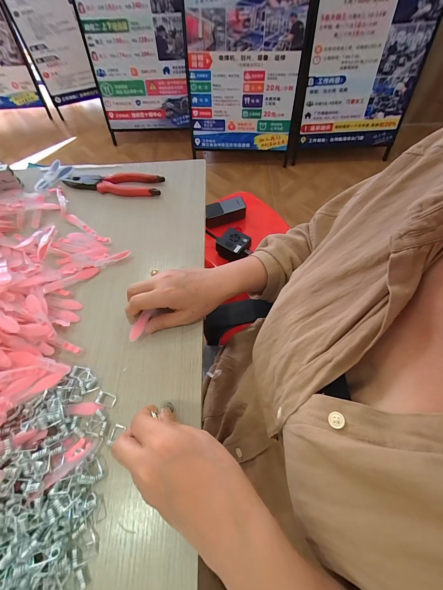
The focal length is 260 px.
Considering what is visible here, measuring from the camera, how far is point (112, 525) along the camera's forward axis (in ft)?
0.835

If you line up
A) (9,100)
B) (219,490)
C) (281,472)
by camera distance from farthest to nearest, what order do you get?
(9,100)
(281,472)
(219,490)

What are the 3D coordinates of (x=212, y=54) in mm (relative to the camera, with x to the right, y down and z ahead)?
(-48, -1231, 1313)

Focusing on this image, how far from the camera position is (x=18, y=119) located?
6.565 feet

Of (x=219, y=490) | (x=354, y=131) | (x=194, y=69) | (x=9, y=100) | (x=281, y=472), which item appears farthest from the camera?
(x=9, y=100)

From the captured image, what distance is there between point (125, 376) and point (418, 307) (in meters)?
0.304

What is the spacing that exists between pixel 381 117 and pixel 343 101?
0.835 feet

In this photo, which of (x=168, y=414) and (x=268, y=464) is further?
(x=268, y=464)

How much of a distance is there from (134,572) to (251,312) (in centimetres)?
34.9

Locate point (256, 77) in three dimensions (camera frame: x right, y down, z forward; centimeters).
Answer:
(18.8, -115.7, 136.2)

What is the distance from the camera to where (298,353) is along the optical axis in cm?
24.2

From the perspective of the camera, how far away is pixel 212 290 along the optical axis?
0.326 m

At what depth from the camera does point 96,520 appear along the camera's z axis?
25.6 centimetres

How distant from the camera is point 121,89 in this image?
1498 millimetres

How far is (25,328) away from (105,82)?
1.766 metres

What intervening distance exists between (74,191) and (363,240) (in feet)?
1.541

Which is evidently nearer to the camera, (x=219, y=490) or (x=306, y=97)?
(x=219, y=490)

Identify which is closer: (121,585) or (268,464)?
(121,585)

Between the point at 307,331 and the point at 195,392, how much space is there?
0.153 m

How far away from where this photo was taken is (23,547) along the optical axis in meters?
0.233

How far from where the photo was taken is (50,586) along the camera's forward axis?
22.7 centimetres

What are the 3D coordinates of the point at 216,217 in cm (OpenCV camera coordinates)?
(-1.5, -22.0, 72.8)

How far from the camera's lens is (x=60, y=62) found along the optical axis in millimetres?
1805
